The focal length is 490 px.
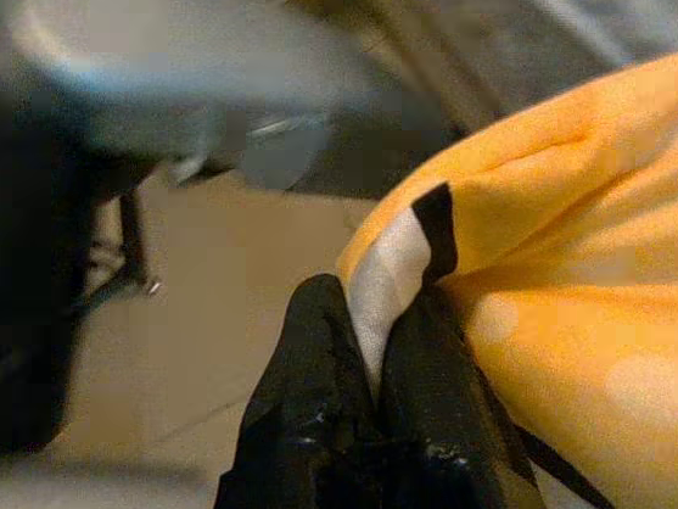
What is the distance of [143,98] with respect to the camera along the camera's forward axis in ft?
0.724

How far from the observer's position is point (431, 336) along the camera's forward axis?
67 mm

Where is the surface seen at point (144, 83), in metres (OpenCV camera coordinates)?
(-0.087, -0.077, 0.218)

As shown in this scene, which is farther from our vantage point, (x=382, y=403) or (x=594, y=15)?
(x=594, y=15)

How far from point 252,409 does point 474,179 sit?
43 mm

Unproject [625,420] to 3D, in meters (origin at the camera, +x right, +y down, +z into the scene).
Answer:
(0.041, 0.024, 0.070)

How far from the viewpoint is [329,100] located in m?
0.251

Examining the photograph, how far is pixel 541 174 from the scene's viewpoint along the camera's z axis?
0.068 m

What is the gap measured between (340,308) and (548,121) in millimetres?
40

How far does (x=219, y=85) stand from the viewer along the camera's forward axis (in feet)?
0.756

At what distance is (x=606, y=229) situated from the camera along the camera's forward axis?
79 mm

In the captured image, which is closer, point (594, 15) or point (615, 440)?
point (615, 440)

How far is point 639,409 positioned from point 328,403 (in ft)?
0.147

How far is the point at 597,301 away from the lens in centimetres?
7.9

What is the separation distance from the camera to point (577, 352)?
0.240 feet

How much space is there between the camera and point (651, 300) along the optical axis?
0.255 ft

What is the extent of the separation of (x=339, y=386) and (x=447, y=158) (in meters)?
0.035

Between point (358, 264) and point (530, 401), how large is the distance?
0.035m

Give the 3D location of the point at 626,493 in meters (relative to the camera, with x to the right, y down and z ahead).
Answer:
(0.042, 0.035, 0.072)

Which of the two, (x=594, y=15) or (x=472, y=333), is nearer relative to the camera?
(x=472, y=333)
